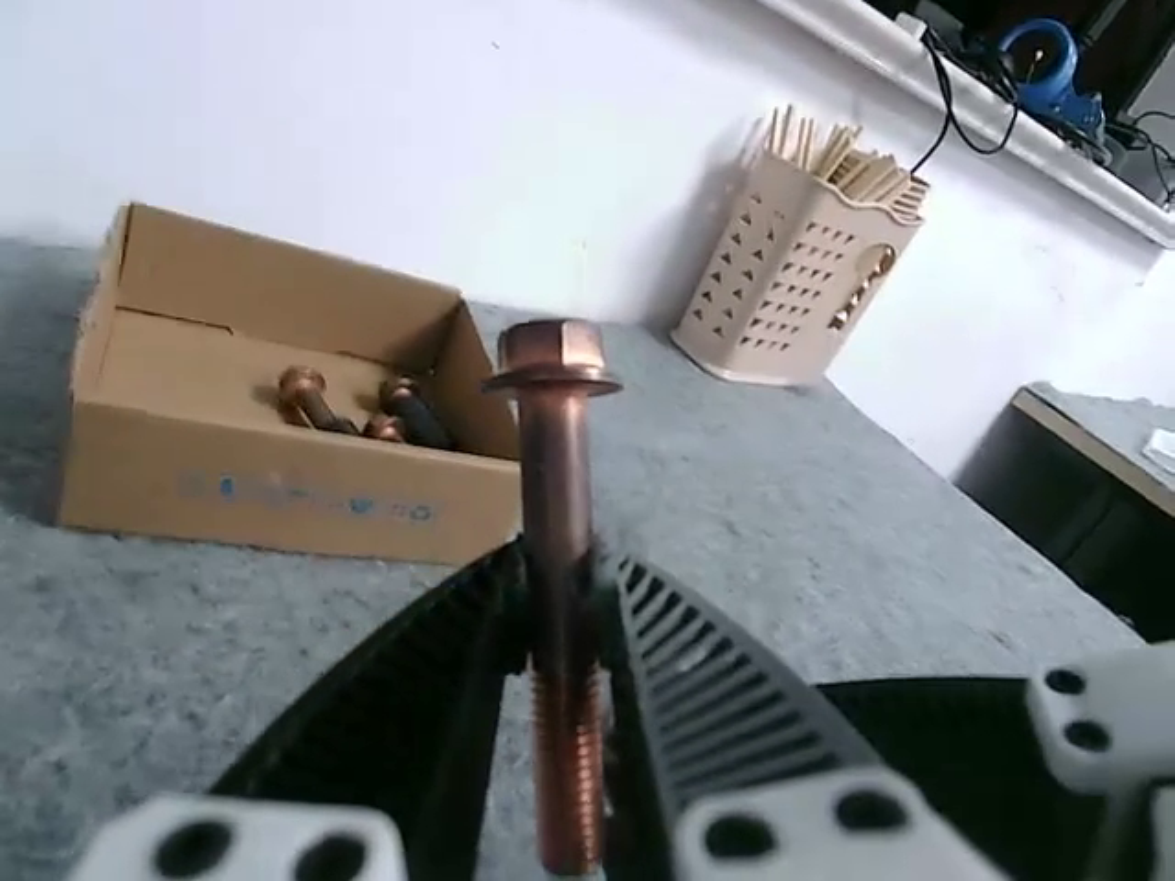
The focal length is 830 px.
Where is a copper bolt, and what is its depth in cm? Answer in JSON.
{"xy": [555, 604], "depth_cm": 11.7}
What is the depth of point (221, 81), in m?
0.400
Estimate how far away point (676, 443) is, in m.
0.506
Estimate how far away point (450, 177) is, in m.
0.497
